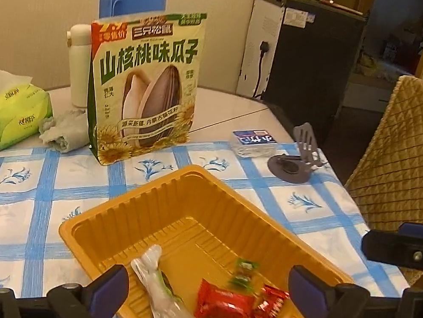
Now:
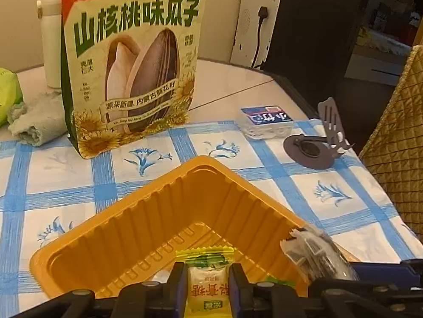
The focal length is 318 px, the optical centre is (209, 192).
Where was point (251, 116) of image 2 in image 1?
[240, 137]
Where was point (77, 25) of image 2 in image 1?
[103, 60]
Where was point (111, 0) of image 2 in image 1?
[129, 42]
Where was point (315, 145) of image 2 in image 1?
[295, 163]
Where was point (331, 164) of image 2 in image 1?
[307, 180]
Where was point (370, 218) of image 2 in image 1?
[336, 223]
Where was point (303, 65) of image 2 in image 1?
[300, 95]
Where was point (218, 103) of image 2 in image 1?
[215, 127]
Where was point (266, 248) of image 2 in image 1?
[241, 239]
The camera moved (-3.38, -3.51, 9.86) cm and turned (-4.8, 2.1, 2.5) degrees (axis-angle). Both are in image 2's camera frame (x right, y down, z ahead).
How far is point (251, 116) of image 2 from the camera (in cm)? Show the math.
Match in image 1: (240, 137)
Lens distortion: small
Corrected for the turn = (240, 137) rotated by (4.8, -2.1, -2.5) degrees = (226, 108)
Disparity in x = 226 - 251 = -25 px
Pixels from centre = 226 - 209 = 17 px
Depth = (focal length × move right - pixels from centre × move ahead) / disparity = (318 × (-3.38) - 17 × 9.86) / (-25) = (-1074.84 - 167.62) / (-25) = -1242.46 / (-25) = 49.7 cm
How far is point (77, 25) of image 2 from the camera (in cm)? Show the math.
Match in image 1: (103, 60)
Lens distortion: too large to triangulate
Estimated depth ≈ 27.7 cm
